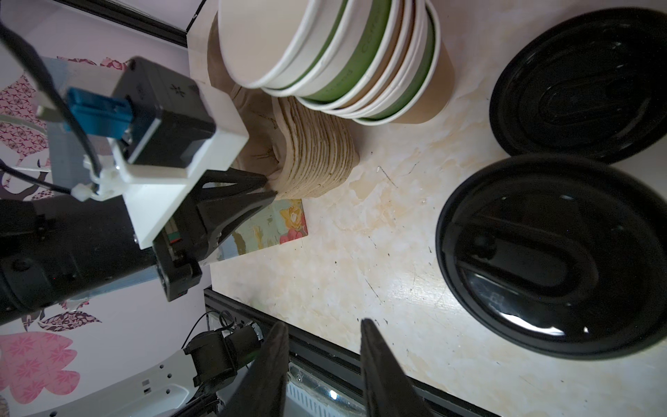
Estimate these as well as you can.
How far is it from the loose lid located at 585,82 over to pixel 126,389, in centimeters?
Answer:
Approximately 56.0cm
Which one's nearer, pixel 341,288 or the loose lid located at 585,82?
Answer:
The loose lid located at 585,82
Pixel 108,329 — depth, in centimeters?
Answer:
Approximately 56.5cm
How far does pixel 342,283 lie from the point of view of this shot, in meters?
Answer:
Approximately 0.342m
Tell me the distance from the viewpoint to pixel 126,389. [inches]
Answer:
Approximately 12.3in
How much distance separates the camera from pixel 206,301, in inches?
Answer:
Approximately 27.9in
